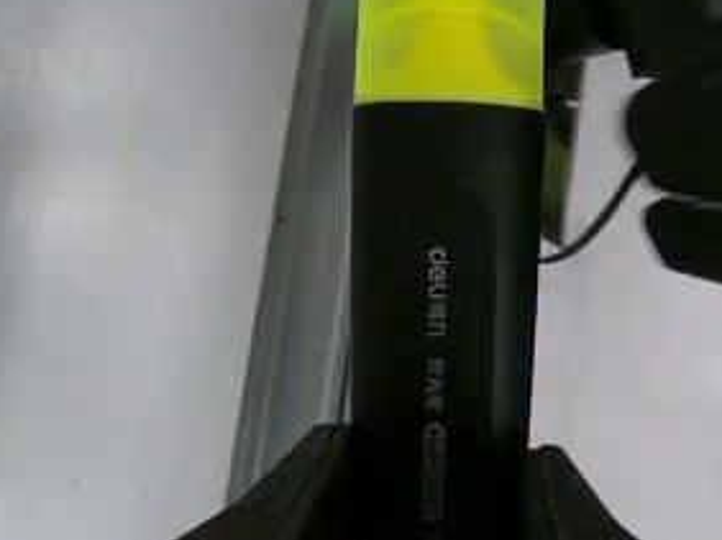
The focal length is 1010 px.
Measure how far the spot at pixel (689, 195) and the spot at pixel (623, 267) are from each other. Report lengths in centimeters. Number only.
46.2
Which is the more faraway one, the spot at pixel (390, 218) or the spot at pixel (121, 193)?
spot at pixel (121, 193)
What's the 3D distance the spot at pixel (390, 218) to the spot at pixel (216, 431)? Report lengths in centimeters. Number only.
25.5
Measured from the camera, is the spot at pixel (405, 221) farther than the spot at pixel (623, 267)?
No.
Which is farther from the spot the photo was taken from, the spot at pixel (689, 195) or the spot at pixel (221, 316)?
spot at pixel (221, 316)
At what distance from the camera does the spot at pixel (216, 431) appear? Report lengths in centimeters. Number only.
38.0
